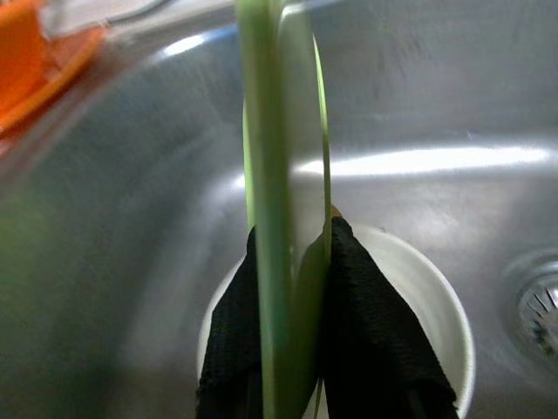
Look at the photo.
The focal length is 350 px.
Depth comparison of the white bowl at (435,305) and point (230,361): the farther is the white bowl at (435,305).
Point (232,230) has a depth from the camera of three hundred seventy-two millimetres.
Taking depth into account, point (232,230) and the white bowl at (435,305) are two hundred eight millimetres apart.
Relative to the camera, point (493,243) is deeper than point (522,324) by thirty-nine millimetres.
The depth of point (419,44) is two hundred seventy-eight millimetres.
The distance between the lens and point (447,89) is two hundred ninety-nine millimetres.
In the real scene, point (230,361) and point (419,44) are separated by two hundred ninety-seven millimetres, point to point.
